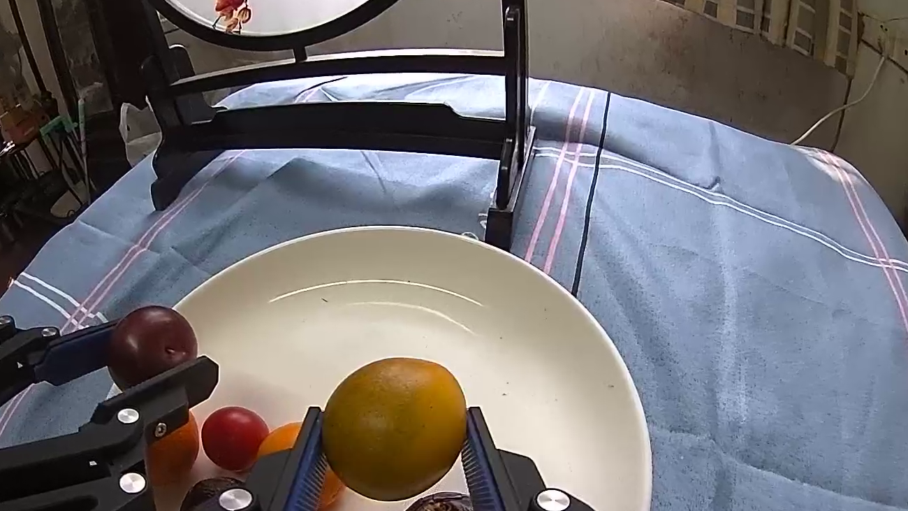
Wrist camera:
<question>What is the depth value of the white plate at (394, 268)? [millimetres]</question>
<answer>241 mm</answer>
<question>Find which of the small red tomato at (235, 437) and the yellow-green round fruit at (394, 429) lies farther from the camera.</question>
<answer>the small red tomato</answer>
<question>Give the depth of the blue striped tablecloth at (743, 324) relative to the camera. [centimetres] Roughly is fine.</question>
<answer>20 cm</answer>
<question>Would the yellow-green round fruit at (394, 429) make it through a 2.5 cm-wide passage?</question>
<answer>no</answer>
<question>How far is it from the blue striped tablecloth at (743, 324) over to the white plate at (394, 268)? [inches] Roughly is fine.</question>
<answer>9 in</answer>
